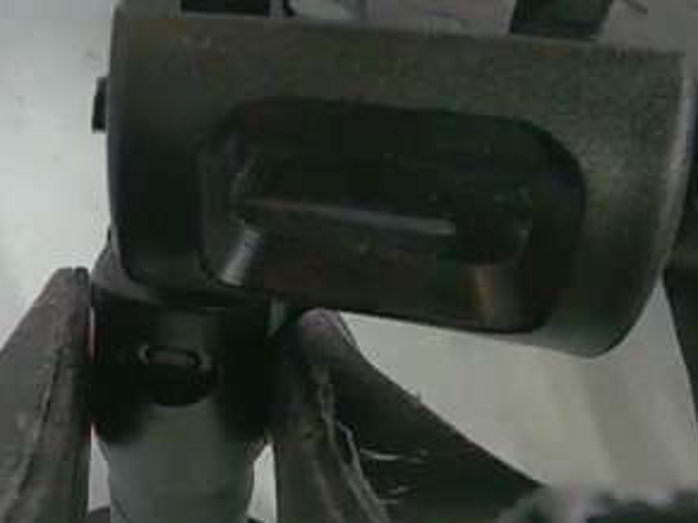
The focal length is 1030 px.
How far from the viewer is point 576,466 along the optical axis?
35.3cm

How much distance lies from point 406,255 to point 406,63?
1.8 cm

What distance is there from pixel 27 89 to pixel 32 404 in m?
0.315

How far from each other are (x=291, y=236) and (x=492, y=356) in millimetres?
279

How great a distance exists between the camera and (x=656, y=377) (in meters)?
0.380

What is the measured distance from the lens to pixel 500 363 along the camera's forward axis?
36.7cm

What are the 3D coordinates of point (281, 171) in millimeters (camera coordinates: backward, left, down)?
(-93, 6, -8)

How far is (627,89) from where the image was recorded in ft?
0.289

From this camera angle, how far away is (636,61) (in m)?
0.088

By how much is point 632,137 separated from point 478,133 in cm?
1.2

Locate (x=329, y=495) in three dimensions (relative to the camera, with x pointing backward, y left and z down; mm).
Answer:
(-78, 2, 17)

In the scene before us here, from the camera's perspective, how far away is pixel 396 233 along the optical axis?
0.094 meters

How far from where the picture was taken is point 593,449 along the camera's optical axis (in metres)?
0.358

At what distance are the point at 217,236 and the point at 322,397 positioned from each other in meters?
0.018

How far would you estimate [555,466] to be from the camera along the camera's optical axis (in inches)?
13.80

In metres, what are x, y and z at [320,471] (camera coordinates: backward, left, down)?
(-0.083, 0.003, 0.016)

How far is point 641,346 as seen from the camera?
15.20 inches

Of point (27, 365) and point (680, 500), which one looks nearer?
point (680, 500)

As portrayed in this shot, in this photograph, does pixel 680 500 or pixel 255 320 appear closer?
pixel 680 500

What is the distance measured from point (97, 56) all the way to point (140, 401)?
1.082 ft
